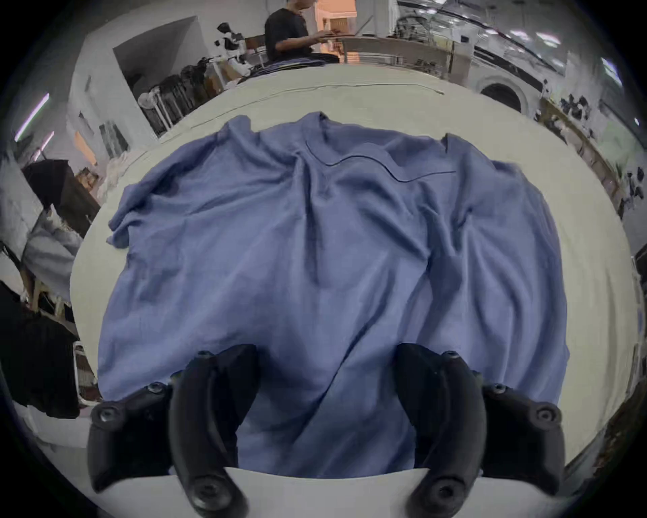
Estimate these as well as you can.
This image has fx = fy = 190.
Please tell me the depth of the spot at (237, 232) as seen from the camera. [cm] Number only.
12.9
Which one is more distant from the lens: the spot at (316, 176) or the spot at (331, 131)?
spot at (331, 131)
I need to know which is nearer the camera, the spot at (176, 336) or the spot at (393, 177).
spot at (176, 336)
